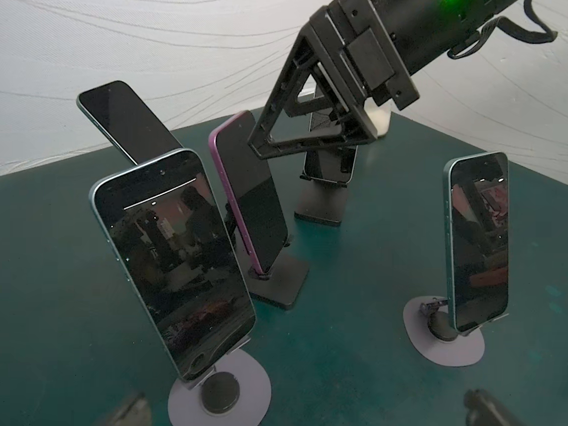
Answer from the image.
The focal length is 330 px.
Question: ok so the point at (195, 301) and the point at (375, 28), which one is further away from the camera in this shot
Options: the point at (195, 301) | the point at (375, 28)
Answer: the point at (195, 301)

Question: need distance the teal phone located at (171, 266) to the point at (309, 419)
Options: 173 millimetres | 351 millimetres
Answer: 173 millimetres

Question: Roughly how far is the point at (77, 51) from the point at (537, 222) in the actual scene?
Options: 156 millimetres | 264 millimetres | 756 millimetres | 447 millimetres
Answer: 756 millimetres

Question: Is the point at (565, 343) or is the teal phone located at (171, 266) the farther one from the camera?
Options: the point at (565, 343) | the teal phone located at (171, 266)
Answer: the point at (565, 343)

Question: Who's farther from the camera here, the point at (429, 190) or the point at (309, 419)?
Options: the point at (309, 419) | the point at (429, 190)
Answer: the point at (429, 190)

